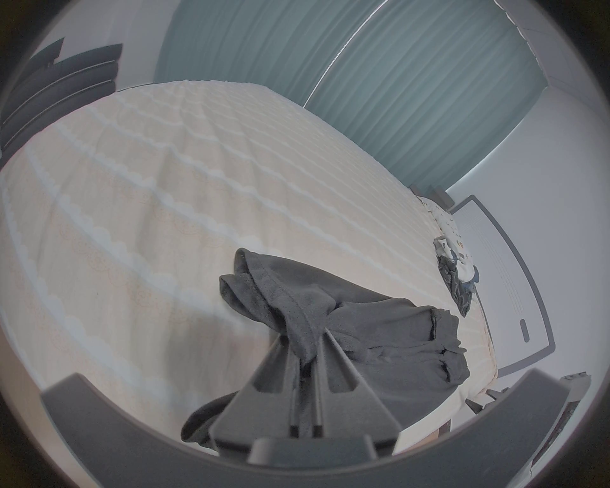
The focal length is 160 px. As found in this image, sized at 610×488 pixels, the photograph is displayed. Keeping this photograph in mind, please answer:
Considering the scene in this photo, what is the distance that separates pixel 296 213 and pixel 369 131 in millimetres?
1478

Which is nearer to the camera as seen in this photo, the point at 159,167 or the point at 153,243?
the point at 153,243

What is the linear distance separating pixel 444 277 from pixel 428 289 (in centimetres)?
23.4

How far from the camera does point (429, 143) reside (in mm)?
1164

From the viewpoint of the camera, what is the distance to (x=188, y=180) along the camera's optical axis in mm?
171

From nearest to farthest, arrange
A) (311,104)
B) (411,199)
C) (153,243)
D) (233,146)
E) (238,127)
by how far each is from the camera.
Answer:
1. (153,243)
2. (233,146)
3. (238,127)
4. (411,199)
5. (311,104)

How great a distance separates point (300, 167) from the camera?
0.338 m

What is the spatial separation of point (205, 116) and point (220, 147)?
0.450 ft

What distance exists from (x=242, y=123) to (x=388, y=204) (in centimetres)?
54.1

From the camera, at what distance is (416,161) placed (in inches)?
52.52

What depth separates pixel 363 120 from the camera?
3.796 feet

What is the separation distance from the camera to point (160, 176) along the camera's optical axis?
0.492 feet

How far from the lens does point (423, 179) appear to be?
4.759 ft

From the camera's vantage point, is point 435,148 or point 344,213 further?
point 435,148

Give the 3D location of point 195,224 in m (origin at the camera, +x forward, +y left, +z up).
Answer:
(0.151, 0.112, 0.020)

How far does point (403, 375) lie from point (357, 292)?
0.152 meters

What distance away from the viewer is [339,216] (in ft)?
1.018

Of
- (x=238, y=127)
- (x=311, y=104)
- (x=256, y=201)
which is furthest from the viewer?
(x=311, y=104)

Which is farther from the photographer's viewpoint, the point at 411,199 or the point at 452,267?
the point at 411,199

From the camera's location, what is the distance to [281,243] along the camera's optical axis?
201 millimetres

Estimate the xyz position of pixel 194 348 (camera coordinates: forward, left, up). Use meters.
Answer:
(0.097, 0.082, -0.079)

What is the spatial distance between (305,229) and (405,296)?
24.3 centimetres

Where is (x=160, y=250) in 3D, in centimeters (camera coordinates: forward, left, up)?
(11.9, 12.9, -0.6)
